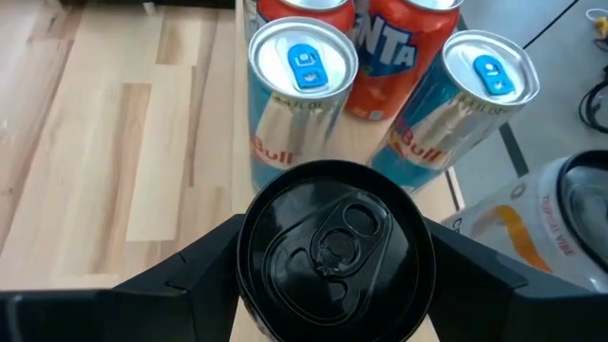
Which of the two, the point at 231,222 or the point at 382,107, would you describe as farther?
the point at 382,107

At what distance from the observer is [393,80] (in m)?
0.247

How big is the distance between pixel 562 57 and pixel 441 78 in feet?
7.815

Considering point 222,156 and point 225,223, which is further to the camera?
point 222,156

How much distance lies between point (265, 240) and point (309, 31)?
111 millimetres

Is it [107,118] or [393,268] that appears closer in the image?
[393,268]

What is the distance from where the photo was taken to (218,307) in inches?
2.97

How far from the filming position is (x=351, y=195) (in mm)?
94

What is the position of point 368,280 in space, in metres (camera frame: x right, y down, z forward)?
(0.018, 0.030, 0.085)

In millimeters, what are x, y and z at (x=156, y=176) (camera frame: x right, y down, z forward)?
(-140, 4, 297)

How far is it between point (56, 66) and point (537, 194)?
0.438m

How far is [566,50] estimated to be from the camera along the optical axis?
6.234 feet

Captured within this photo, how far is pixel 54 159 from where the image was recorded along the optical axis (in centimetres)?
29.0

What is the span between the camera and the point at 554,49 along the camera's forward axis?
6.198 ft

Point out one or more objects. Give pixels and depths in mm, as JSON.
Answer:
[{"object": "orange can", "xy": [399, 51], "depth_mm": 221}]

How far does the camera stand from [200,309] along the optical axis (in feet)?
0.214

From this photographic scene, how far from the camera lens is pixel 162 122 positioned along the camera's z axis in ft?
1.061

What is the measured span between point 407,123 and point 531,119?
1.823m
